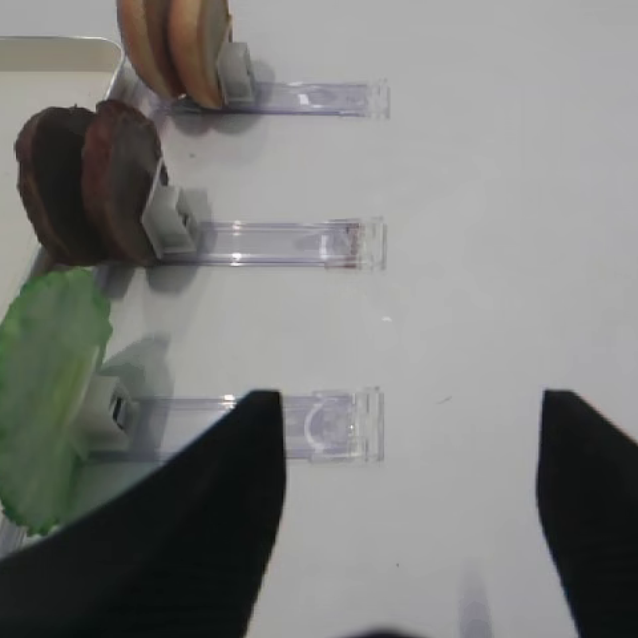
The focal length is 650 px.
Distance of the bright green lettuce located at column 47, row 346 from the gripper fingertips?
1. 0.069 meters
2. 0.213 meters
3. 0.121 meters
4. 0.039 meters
2.
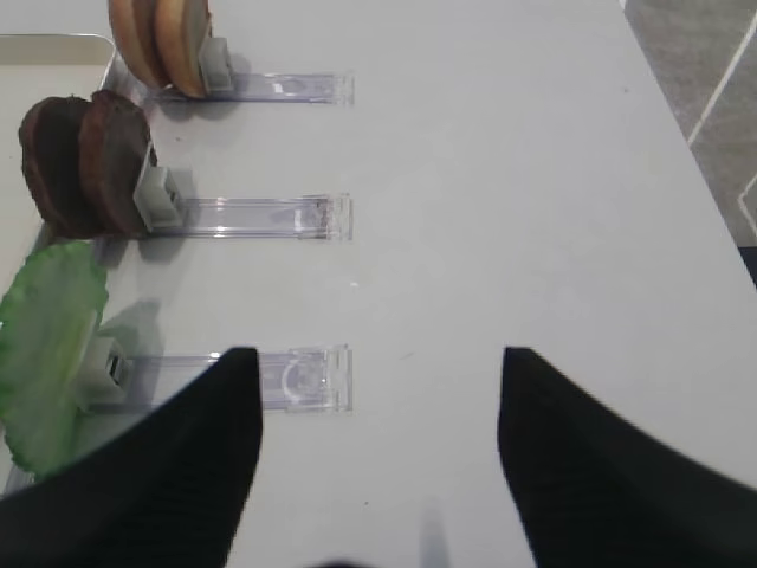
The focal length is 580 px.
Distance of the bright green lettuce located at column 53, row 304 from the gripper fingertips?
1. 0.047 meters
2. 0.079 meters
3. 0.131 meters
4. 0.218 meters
4.
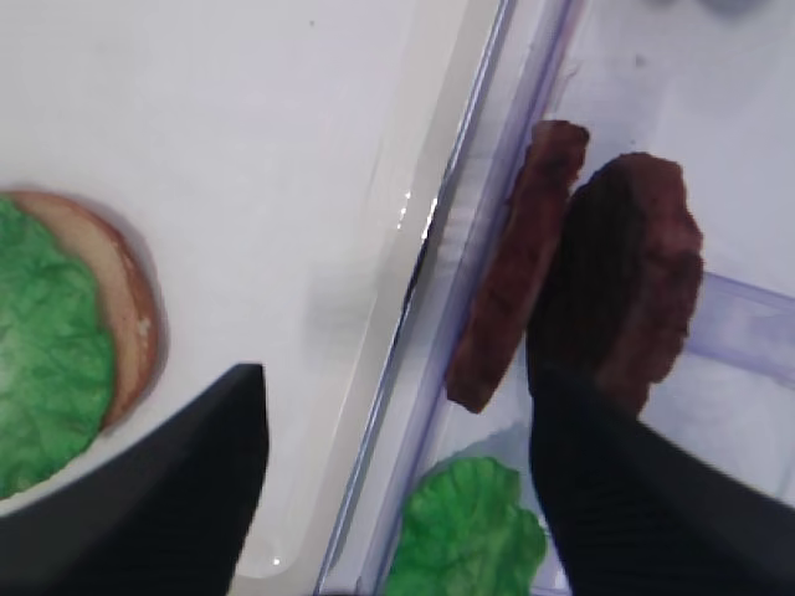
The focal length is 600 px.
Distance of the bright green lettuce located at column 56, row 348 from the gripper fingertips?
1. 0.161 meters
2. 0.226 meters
1.
